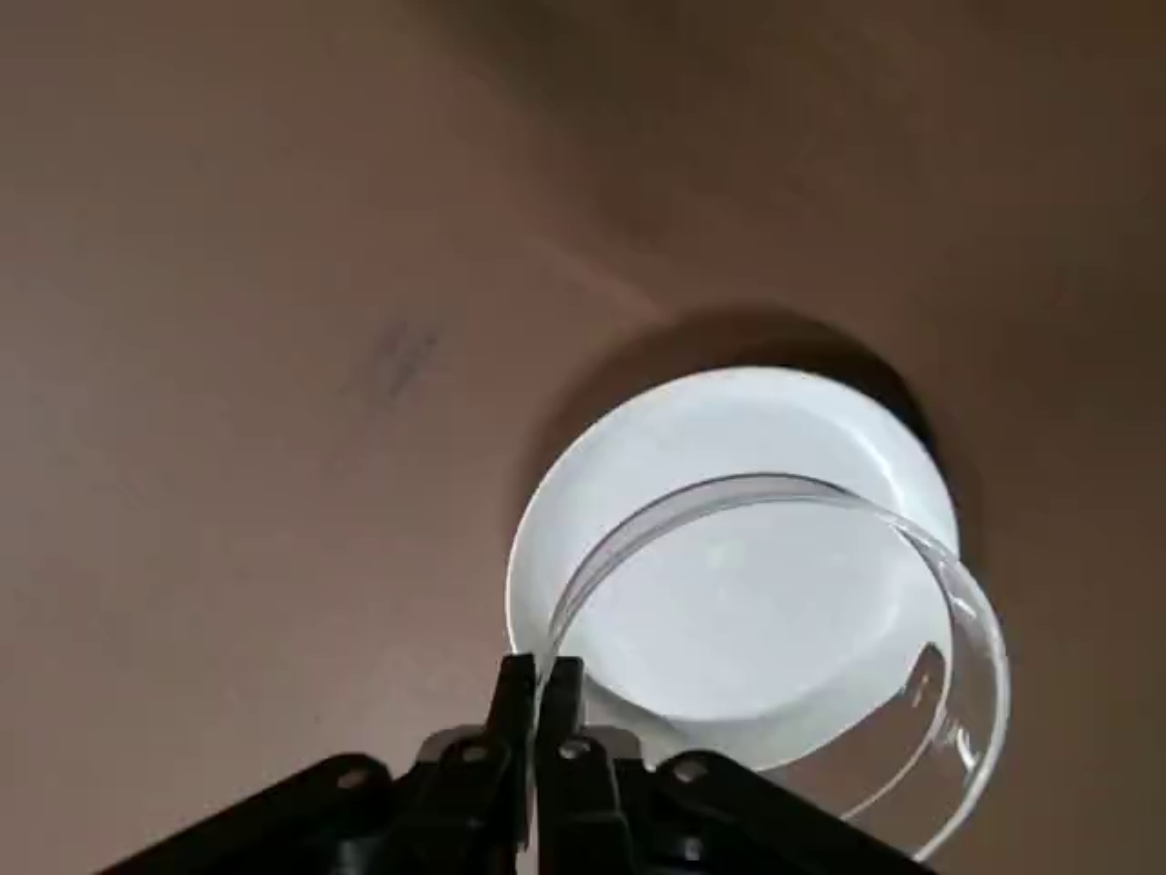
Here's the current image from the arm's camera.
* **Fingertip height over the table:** 130 mm
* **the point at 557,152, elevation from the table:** 0 mm
